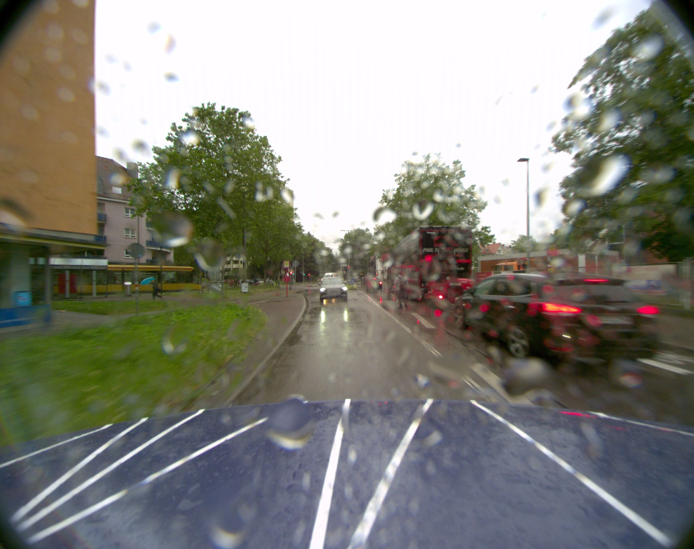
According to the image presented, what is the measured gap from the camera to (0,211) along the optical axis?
6.90m

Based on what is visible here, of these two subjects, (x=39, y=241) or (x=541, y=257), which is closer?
(x=39, y=241)

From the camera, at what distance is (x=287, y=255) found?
44256mm

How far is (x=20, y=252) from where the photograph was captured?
745 cm

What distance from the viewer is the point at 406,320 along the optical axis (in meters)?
9.30

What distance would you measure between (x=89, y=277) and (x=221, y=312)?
67.1ft

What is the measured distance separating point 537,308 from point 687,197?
36.4 feet

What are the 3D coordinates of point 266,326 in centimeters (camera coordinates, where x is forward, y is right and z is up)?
(827, -278, -166)

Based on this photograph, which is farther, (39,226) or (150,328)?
(39,226)

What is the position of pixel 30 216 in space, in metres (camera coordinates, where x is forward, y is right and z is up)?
(7.52, -9.79, 1.86)

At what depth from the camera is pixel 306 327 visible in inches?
328

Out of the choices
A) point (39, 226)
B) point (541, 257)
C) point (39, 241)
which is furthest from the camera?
point (541, 257)

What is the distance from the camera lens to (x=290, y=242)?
36.1 m

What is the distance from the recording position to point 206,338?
16.6ft

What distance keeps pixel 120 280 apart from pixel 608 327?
30.9 meters

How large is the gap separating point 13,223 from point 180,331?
6102 millimetres

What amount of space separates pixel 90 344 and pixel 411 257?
11414mm

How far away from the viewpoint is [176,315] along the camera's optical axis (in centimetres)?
865

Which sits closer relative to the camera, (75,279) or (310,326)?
(310,326)

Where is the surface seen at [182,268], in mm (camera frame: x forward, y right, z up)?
(25589, -17440, 878)

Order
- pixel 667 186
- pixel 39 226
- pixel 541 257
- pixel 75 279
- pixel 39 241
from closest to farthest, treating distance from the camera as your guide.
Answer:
pixel 39 241
pixel 39 226
pixel 667 186
pixel 75 279
pixel 541 257

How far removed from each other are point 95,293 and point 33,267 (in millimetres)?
14552

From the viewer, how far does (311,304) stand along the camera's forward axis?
15441 mm
